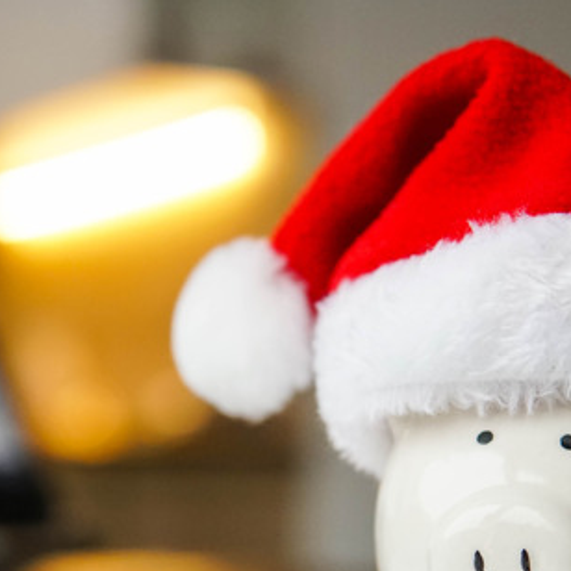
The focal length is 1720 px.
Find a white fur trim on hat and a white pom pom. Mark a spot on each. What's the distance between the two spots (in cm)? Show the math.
White fur trim on hat: pixel (544, 334), depth: about 34.4 cm
White pom pom: pixel (243, 330), depth: about 38.9 cm
Offset across the image: about 6.0 cm
Depth offset = 38.9 - 34.4 = 4.5 cm
Distance = sqrt(offset across the image^2 + depth offset^2) = sqrt(6.0^2 + 4.5^2) = 7.5 cm
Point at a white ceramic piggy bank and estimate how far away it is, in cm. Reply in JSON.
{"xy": [558, 558], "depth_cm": 34.3}
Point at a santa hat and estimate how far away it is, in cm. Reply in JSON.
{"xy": [473, 273], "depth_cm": 35.1}
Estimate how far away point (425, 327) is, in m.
0.353
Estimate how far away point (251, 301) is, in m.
0.390
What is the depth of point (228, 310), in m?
0.390
